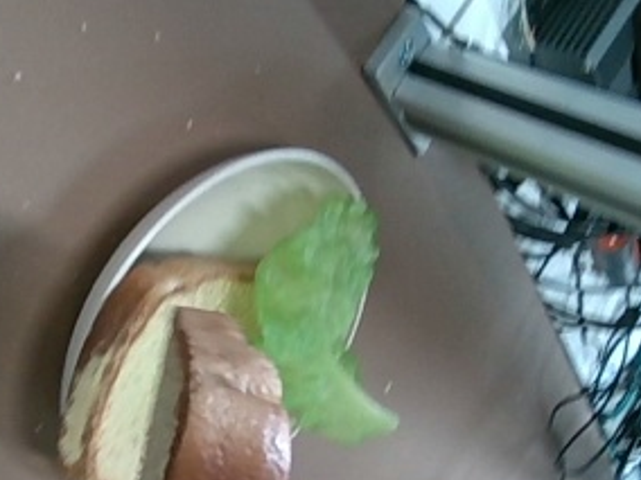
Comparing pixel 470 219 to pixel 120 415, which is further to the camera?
pixel 470 219

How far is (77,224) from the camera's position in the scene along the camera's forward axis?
35.3 cm

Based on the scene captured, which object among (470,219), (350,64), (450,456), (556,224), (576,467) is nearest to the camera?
(350,64)

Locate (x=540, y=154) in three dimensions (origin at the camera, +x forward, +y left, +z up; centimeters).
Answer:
(42.8, -10.2, 3.9)

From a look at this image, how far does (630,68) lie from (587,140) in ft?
0.593

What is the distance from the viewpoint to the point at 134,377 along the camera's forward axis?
1.122 ft

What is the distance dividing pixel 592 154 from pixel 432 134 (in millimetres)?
94

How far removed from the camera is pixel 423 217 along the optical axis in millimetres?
571

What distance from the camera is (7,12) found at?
294 millimetres

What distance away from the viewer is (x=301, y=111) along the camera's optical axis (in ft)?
1.425

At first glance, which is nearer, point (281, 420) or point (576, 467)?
point (281, 420)

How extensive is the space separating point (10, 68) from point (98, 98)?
0.135 feet

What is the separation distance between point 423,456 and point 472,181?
0.880 feet

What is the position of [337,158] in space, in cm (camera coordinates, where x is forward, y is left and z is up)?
(47.1, -0.8, 4.2)

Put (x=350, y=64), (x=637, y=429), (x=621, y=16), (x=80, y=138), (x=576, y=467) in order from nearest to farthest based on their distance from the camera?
1. (x=80, y=138)
2. (x=350, y=64)
3. (x=621, y=16)
4. (x=576, y=467)
5. (x=637, y=429)

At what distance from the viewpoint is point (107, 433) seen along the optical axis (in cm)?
33.8

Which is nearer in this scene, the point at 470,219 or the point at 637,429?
the point at 470,219

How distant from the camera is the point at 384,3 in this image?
17.79 inches

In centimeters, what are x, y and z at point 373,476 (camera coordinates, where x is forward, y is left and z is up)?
(68.7, -4.1, -18.8)

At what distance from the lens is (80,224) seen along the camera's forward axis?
35.3cm

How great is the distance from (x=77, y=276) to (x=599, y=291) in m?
0.662

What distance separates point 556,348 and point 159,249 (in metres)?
0.609

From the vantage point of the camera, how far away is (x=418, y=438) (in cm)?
72.2
